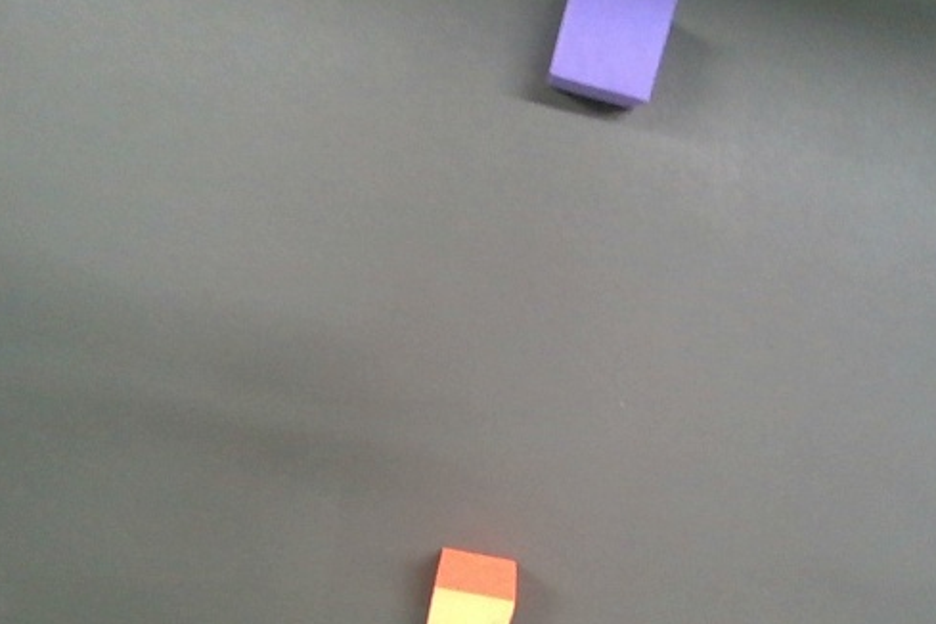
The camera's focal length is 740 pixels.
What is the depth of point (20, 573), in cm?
60.9
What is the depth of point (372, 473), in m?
0.578
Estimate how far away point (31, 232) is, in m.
0.529
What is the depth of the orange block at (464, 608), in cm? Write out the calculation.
Actual size ~ 6.1 cm
Opposite edges: (431, 602), (512, 617)
Size in the image = sqrt((512 - 431)**2 + (617 - 602)**2) = 82 px
Depth = focal length * actual size / size in the image = 740 * 6.1 / 82 = 55.0 cm
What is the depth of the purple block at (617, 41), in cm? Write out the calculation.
Actual size ~ 6.1 cm
Opposite edges: (562, 26), (661, 53)
Size in the image = sqrt((661 - 562)**2 + (53 - 26)**2) = 103 px
Depth = focal length * actual size / size in the image = 740 * 6.1 / 103 = 43.8 cm
